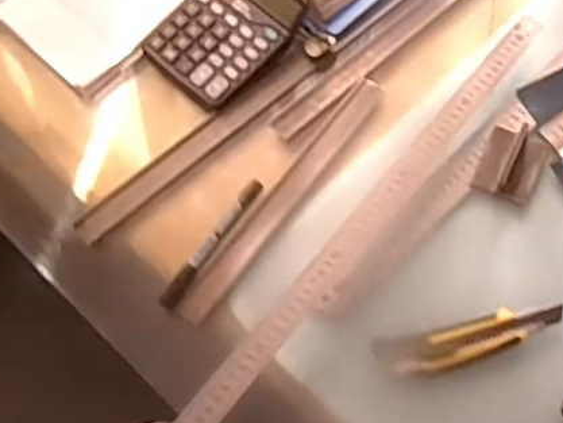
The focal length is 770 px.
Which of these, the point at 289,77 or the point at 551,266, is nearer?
the point at 551,266

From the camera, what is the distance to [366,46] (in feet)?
2.548

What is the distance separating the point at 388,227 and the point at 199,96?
22.9 cm

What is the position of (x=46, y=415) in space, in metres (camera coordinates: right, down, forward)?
(-0.394, 0.351, 1.407)

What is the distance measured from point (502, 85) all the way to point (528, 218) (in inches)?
5.14

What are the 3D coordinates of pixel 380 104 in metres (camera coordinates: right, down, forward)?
(0.099, -0.107, 0.764)

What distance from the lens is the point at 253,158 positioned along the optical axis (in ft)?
2.435

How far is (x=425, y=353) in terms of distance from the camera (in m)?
0.610

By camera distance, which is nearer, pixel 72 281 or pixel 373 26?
pixel 72 281

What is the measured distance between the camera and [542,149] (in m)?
0.707

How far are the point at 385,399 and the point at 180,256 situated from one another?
0.222 m

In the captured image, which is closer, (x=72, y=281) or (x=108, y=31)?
(x=72, y=281)

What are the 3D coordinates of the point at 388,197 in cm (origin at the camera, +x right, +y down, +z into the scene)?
(9.5, -1.2, 67.8)

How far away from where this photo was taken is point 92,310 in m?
0.684

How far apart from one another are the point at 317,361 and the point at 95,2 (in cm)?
43.3

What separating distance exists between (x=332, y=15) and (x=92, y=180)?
0.282 meters

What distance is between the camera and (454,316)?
0.675 m

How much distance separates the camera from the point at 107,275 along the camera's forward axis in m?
0.702

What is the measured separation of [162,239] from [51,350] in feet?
2.581

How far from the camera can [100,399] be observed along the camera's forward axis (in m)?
1.423

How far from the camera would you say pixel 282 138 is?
748 mm
